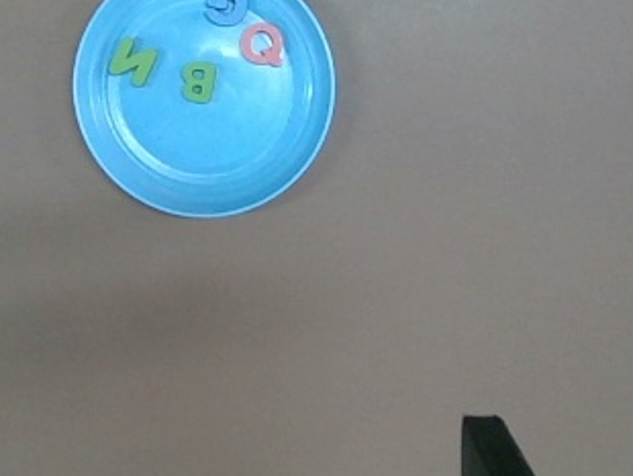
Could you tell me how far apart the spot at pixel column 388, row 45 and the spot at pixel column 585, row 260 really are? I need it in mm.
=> 233 millimeters
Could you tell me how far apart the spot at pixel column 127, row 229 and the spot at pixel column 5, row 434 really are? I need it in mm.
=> 196 millimeters
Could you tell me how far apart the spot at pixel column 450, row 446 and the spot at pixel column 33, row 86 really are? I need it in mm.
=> 442 millimeters
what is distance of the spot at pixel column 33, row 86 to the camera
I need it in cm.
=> 60.2 centimeters
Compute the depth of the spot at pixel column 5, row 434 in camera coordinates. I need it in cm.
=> 65.0 centimeters
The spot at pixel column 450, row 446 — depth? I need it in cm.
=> 67.1 centimeters
